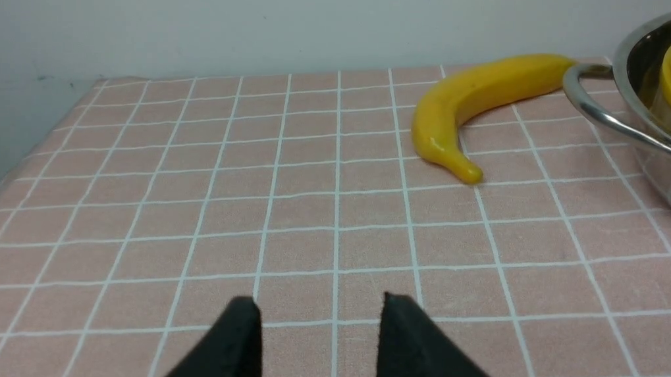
Where along the depth axis is the spot at (531, 287), counting from the camera? Measure in meters. Round it.
Answer:
0.30 m from the camera.
Please report the distance between the lens and the spot at (302, 327). Measure in meters. Round it.
Answer:
0.29 m or so.
What's the depth to the spot at (204, 124)? Measure in meters. Round it.
Answer:
About 0.46 m from the camera.
For this image, determine the depth of the spot at (407, 265). Measure in meters. Round it.
Answer:
It's 0.32 m away.
If I'm looking through this camera, how far away is the spot at (403, 155)? Measure in meters. Round it.
Answer:
Estimated at 0.40 m.
